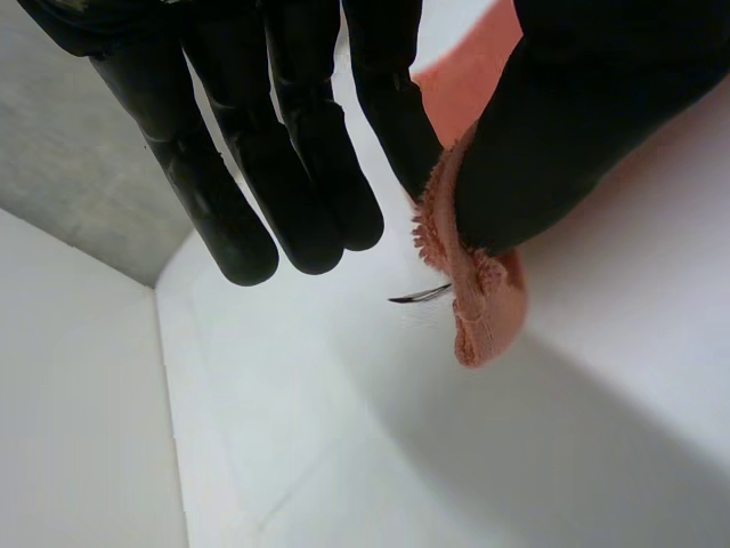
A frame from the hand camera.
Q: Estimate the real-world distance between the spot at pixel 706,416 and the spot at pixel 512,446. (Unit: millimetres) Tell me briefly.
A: The spot at pixel 706,416 and the spot at pixel 512,446 are 78 mm apart.
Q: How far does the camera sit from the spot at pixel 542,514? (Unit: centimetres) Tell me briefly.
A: From the lens, the spot at pixel 542,514 is about 18.8 cm away.
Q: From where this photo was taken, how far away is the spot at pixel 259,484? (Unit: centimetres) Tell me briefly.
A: The camera sees the spot at pixel 259,484 at a depth of 31.4 cm.
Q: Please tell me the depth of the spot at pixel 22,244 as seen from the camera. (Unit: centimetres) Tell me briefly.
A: The depth of the spot at pixel 22,244 is 56.5 cm.
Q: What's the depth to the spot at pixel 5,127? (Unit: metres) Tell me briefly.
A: The estimated depth of the spot at pixel 5,127 from the camera is 0.577 m.
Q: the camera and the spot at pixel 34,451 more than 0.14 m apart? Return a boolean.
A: true
